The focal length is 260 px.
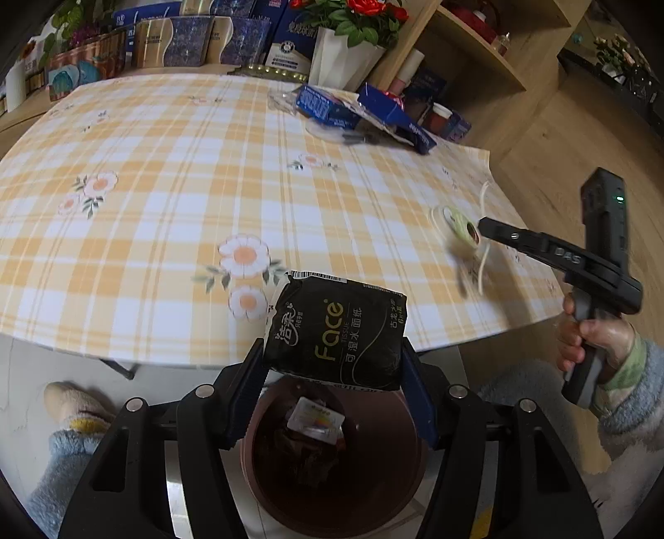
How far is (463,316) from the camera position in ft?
0.794

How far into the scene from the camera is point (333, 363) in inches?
3.91

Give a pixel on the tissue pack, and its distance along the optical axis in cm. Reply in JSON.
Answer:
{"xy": [337, 334], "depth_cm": 10.2}

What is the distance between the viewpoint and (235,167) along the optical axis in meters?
0.233

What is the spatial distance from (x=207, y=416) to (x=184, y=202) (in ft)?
0.607

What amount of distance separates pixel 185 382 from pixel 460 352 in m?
0.933

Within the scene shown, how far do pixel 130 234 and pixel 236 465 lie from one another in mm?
560

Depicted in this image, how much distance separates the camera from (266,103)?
0.349m

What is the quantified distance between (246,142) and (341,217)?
5.93 inches

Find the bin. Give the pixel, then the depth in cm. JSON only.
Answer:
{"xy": [336, 464], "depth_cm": 40.8}

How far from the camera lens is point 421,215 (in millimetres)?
316

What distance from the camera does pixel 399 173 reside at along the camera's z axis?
14.19 inches

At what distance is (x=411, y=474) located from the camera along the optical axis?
27.6cm

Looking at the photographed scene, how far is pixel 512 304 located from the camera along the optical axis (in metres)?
0.303

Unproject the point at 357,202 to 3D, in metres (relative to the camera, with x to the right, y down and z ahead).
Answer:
(0.030, -0.080, 0.272)

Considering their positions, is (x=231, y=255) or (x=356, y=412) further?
(x=356, y=412)

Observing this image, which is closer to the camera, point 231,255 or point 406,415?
point 231,255

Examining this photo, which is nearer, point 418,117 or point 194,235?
point 194,235

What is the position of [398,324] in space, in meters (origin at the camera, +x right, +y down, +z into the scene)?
(0.030, 0.022, 0.109)
